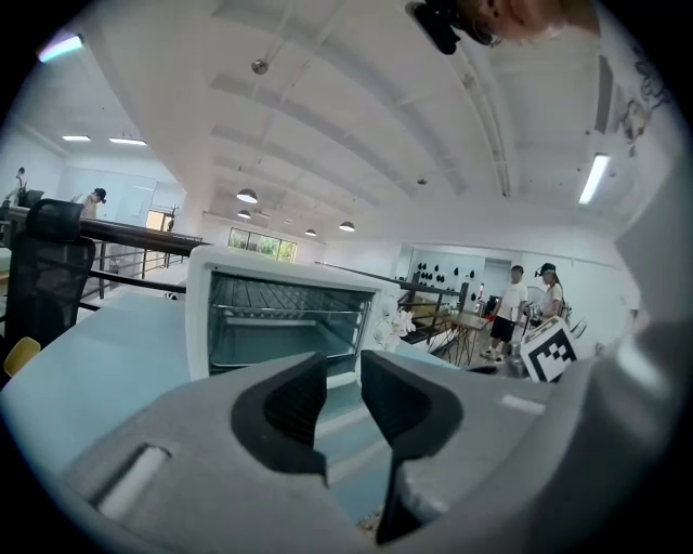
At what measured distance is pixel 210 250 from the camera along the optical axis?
17.0 cm

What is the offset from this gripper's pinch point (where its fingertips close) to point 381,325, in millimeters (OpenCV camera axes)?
(82, 71, 266)

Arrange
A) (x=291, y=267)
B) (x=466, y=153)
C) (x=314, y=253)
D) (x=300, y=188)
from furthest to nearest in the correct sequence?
(x=314, y=253) > (x=300, y=188) > (x=466, y=153) > (x=291, y=267)

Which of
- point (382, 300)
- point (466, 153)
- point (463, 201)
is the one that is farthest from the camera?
point (463, 201)

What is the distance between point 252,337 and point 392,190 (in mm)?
4926

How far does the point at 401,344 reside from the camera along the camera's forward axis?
683 mm

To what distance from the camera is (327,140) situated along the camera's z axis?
9.329 feet

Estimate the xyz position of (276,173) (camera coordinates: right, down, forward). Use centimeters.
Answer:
(-190.6, -282.6, 399.1)

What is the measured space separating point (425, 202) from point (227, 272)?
500.7cm

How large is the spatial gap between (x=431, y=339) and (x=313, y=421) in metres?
2.964

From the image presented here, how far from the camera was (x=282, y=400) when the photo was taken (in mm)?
63

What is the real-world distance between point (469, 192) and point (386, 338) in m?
4.634

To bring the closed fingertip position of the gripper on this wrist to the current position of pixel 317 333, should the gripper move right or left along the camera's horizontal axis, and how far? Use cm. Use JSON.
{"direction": "left", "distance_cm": 8.6}

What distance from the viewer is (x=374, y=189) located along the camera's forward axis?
14.422 feet

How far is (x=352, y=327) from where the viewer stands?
1.317 ft

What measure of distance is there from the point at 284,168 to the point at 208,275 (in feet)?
15.727

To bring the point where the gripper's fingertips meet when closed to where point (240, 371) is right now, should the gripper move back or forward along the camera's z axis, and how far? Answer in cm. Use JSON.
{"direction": "back", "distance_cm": 3.9}

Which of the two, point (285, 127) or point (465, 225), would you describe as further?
point (465, 225)

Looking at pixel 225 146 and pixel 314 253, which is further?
pixel 314 253

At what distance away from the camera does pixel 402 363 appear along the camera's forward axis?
0.085 m

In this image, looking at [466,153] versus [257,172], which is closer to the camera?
[466,153]

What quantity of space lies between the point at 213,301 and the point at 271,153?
442.4 centimetres

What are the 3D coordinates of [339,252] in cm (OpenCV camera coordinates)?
(-17.9, -77.9, 602.5)

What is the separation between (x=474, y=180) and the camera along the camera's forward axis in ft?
9.075

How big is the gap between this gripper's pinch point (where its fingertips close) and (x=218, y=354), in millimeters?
276

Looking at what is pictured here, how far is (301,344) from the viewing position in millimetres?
383

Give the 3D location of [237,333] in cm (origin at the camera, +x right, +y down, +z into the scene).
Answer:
(-25.6, 14.5, 33.8)
